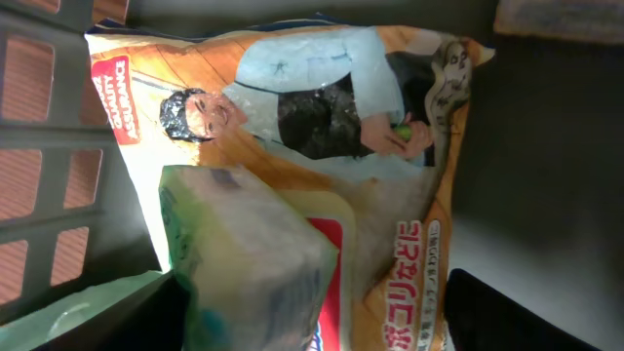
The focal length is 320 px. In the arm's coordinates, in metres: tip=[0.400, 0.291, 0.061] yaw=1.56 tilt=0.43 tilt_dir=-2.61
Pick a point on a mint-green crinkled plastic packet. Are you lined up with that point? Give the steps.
Mint-green crinkled plastic packet: at (254, 258)
Spot straight below the gripper: (311, 288)
Gap right in the picture ~ -0.006 m
Gap up in the picture ~ 0.017 m
Picture right, in the arm's axes = (cos(yaw), sin(yaw)) = (cos(1.56), sin(1.56)) = (0.011, 1.000)
Picture up, in the arm's axes = (-sin(yaw), cos(yaw)) = (-1.000, 0.011)
Move = gap right * picture right + gap up * picture up = -0.006 * (0.011, 1.000) + 0.017 * (-1.000, 0.011) = (-0.017, -0.006) m
Goal = tip + move = (0.400, 0.291) + (-0.017, -0.006) = (0.383, 0.285) m
Distance to move = sqrt((-0.017)**2 + (-0.006)**2) = 0.018 m
Lined up (within 0.02 m)? 0.018 < 0.02, so yes
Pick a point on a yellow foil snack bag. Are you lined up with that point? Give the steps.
Yellow foil snack bag: at (315, 101)
Spot straight below the gripper: (311, 288)
Gap right in the picture ~ 0.001 m
Gap up in the picture ~ 0.054 m
Picture right, in the arm's axes = (cos(yaw), sin(yaw)) = (cos(1.56), sin(1.56)) = (0.011, 1.000)
Picture up, in the arm's axes = (-sin(yaw), cos(yaw)) = (-1.000, 0.011)
Move = gap right * picture right + gap up * picture up = 0.001 * (0.011, 1.000) + 0.054 * (-1.000, 0.011) = (-0.054, 0.002) m
Goal = tip + move = (0.400, 0.291) + (-0.054, 0.002) = (0.346, 0.293) m
Distance to move = sqrt((-0.054)**2 + 0.002**2) = 0.054 m
Lined up (within 0.02 m)? 0.054 >= 0.02, so no
